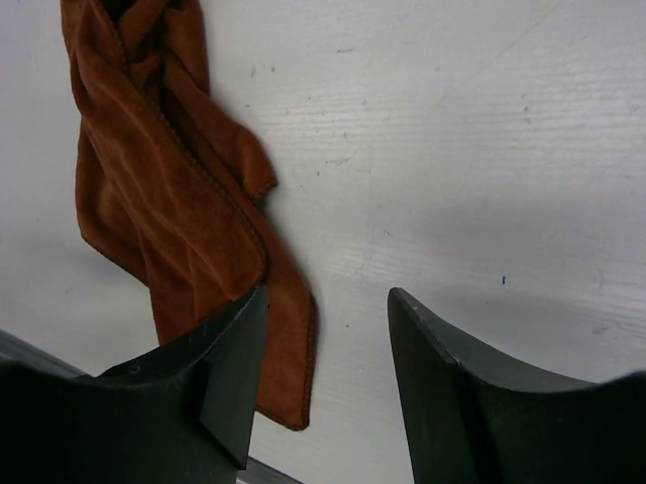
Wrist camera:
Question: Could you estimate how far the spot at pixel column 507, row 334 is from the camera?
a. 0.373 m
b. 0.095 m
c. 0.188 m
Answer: c

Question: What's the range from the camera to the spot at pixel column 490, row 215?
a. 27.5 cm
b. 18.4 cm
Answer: b

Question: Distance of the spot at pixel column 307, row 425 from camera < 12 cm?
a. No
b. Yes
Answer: a

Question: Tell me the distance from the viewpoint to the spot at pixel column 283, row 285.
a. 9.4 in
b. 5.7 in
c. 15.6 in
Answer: a

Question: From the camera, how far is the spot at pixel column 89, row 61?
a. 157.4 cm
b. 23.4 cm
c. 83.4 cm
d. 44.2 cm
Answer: b

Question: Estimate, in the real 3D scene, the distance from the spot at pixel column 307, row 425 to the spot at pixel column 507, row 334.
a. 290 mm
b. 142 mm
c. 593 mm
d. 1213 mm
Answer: b

